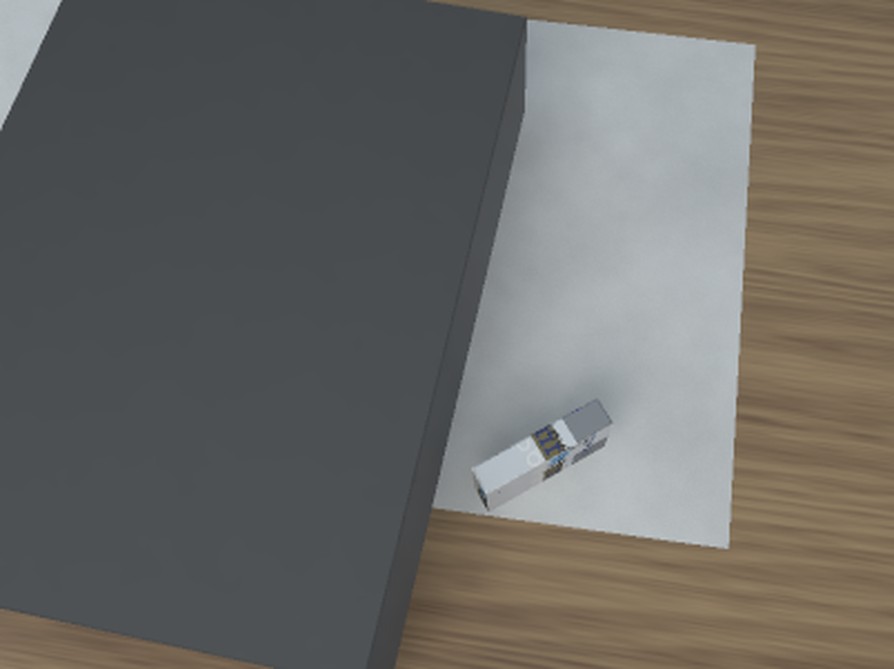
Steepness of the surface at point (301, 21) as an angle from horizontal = 0°
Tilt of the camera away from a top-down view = 22°
